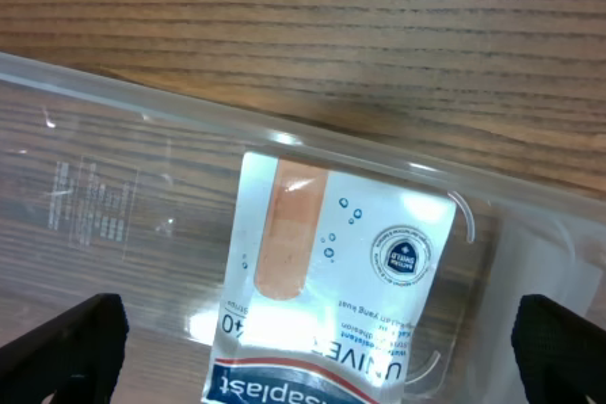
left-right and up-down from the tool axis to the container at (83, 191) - 4.5 in to the left / 1.4 in down.
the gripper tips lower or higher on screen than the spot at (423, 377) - Higher.
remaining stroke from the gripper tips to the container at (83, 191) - 4.7 in.
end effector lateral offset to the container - 4.5 in to the left.
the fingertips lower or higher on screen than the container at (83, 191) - Lower.
